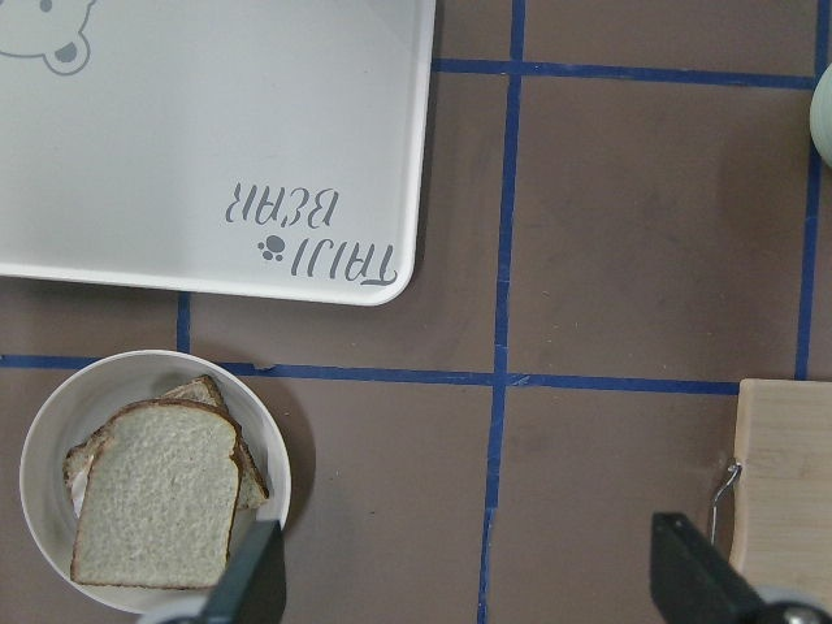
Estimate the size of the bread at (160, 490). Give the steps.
Physical size ≈ 13.6 cm
Edge pixels: (145, 587), (175, 399)
Size in pixels = sqrt((175 - 145)^2 + (587 - 399)^2) = 190 px
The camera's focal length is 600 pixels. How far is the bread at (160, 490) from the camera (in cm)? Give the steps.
Distance from the camera = focal length * physical size / size in pixels = 600 * 13.6 / 190 = 42.9 cm
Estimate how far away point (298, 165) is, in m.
0.458
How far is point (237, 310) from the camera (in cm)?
46.5
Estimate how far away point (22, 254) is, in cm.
45.8
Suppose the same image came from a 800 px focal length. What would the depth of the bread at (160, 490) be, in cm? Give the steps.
Distance from the camera = focal length * physical size / size in pixels = 800 * 13.6 / 190 = 57.3 cm
